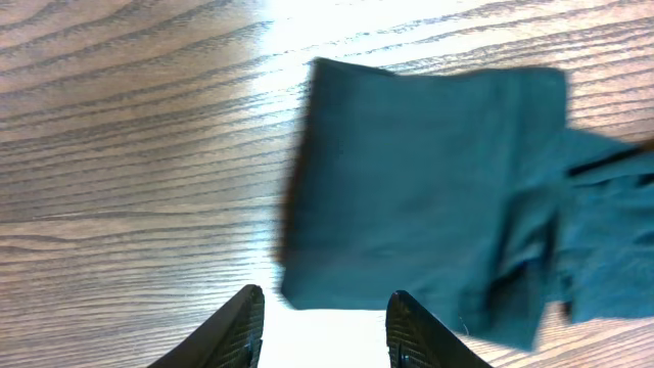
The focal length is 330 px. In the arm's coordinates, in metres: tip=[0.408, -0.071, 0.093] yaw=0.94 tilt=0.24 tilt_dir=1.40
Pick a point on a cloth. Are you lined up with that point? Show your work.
Cloth: pixel (473, 205)
Going straight down, the gripper lands at: (289, 184)
Gap right in the image ≈ 0.122 m
Gap up in the image ≈ -0.023 m
Image right, in the arm's axes = (cos(yaw), sin(yaw)) = (cos(0.94), sin(0.94)) = (0.590, 0.808)
Image up, in the arm's axes = (-sin(yaw), cos(yaw)) = (-0.808, 0.590)
Move = gap right × image right + gap up × image up = 0.122 × (0.590, 0.808) + (-0.023) × (-0.808, 0.590) = (0.091, 0.085) m
Goal = tip + move = (0.408, -0.071) + (0.091, 0.085) = (0.499, 0.014) m
Distance to move = √(0.091² + 0.085²) = 0.125 m
Lined up (within 0.02 m)? 0.125 ≥ 0.02, so no
